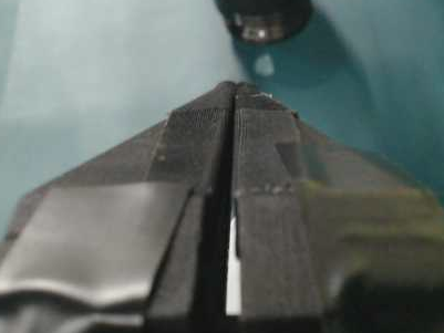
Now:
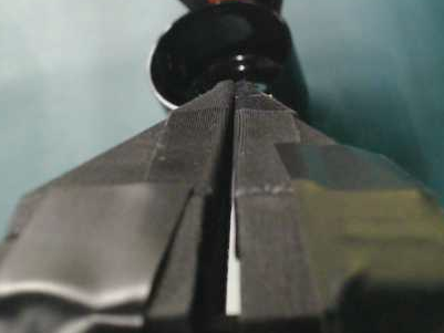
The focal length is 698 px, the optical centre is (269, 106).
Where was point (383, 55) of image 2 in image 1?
[398, 116]
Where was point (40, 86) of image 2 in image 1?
[74, 125]
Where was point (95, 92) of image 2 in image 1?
[126, 134]
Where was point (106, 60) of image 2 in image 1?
[138, 105]
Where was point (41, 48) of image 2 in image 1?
[77, 90]
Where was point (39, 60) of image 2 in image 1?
[75, 101]
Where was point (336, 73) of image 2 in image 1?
[353, 130]
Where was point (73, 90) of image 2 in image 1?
[105, 130]
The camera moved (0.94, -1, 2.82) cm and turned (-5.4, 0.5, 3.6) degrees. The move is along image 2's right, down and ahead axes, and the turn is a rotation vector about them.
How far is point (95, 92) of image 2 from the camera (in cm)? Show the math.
In image 1: (126, 134)
Lens distortion: small
With the camera's turn undone = (126, 134) rotated by (5.4, -0.5, -3.6) degrees = (120, 77)
Disparity in x = 120 - 95 = 25 px
Pixels from centre = 120 - 269 = -149 px
Depth = (focal length · move right - pixels from centre · move ahead) / disparity = (698 · 0.94 - (-149) · 2.82) / 25 = (656.12 - (-420.18)) / 25 = 1076.3 / 25 = 43.1 cm
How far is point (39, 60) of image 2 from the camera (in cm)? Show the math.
In image 1: (75, 101)
Lens distortion: small
With the camera's turn undone = (75, 101) rotated by (5.4, -0.5, -3.6) degrees = (66, 47)
Disparity in x = 66 - 39 = 27 px
Pixels from centre = 66 - 269 = -203 px
Depth = (focal length · move right - pixels from centre · move ahead) / disparity = (698 · 0.94 - (-203) · 2.82) / 27 = (656.12 - (-572.46)) / 27 = 1228.58 / 27 = 45.5 cm
